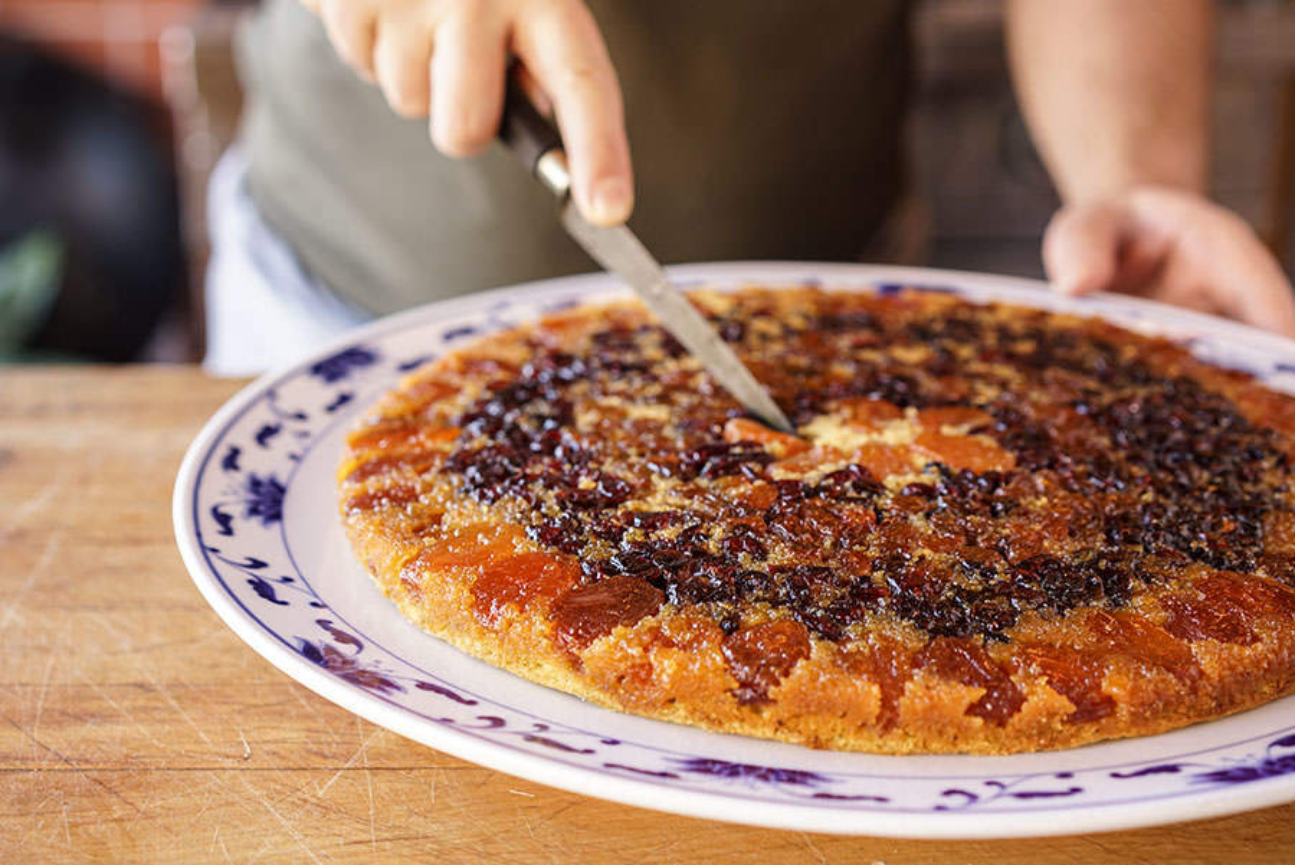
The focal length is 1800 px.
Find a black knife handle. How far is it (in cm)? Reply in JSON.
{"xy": [525, 128], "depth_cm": 65.7}
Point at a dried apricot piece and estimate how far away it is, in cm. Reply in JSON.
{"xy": [973, 675], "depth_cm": 52.4}
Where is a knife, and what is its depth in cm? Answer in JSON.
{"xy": [632, 261], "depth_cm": 64.5}
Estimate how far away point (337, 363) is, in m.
0.726
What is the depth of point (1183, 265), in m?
0.836
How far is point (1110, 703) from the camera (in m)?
0.520
